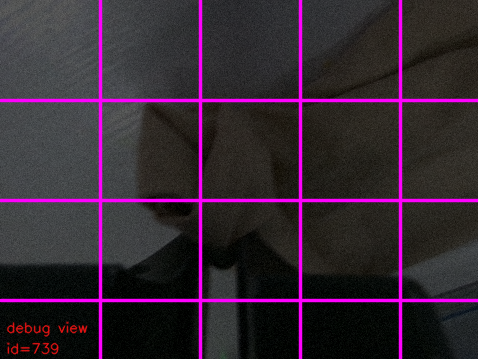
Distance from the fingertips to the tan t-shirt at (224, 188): 1.7 in.
